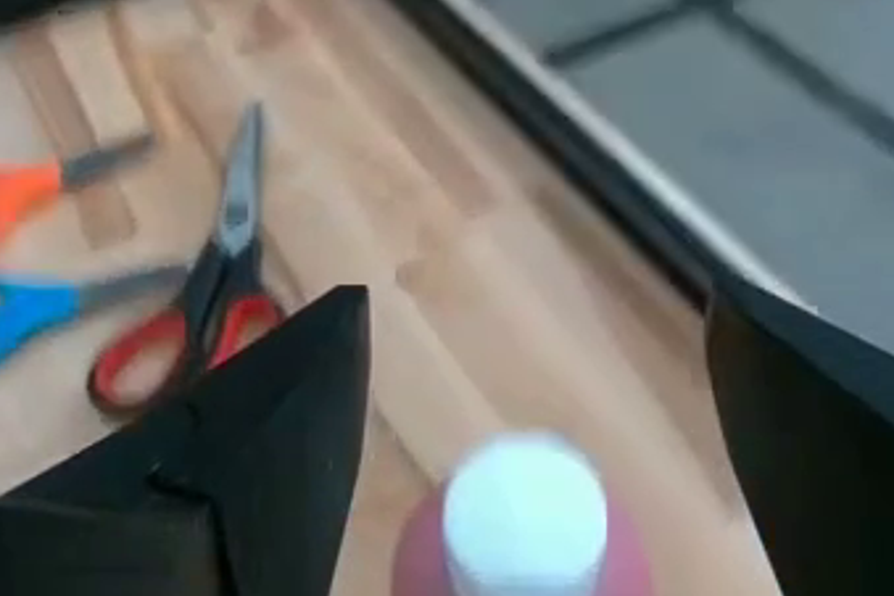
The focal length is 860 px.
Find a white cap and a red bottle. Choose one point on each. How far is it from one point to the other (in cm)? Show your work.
White cap: at (523, 494), depth ≈ 14.3 cm
Red bottle: at (518, 560), depth ≈ 13.6 cm
Offset across the image ≈ 0.8 cm
Depth offset = 14.3 - 13.6 = 0.7 cm
Total distance = √(offset across the image² + depth offset²) = √(0.8² + 0.7²) = 1.1 cm
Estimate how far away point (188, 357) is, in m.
0.34
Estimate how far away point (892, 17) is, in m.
1.97
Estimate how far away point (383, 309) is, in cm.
36.8
